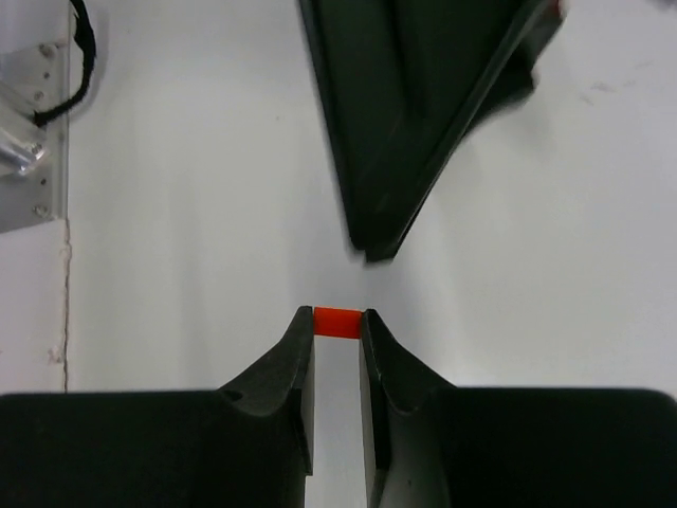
Prompt: quick check: the spot at pixel (604,168) or the orange brick at pixel (339,321) closer to cam?
Response: orange brick at pixel (339,321)

Prompt: quick check: the spot at pixel (382,96) or the spot at pixel (48,222) closer to cam?
Response: spot at pixel (382,96)

Prompt: quick check: the spot at pixel (312,20) or the spot at pixel (186,368) closer to cam?
Response: spot at pixel (312,20)

Prompt: quick check: the spot at pixel (202,19) or the spot at pixel (633,149) closer to cam?
Response: spot at pixel (633,149)

